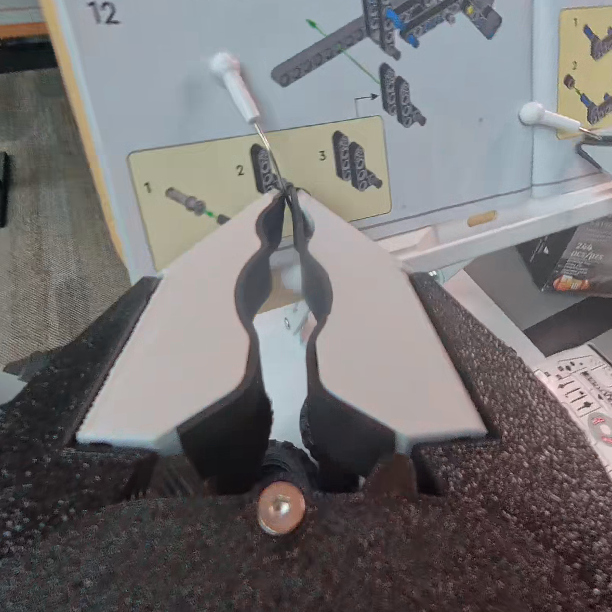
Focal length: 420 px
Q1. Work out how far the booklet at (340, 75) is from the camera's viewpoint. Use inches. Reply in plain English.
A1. About 5.8 in.

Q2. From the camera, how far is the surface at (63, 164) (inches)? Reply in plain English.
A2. Maybe 67.4 in.

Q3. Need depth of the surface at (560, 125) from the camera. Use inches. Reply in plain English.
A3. Maybe 7.5 in.

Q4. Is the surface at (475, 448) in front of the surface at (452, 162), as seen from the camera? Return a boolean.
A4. True

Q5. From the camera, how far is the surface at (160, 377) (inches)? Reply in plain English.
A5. It's 3.0 in away.

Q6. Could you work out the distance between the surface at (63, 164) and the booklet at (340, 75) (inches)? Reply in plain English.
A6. About 77.4 in apart.

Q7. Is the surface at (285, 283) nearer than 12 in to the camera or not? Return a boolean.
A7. True

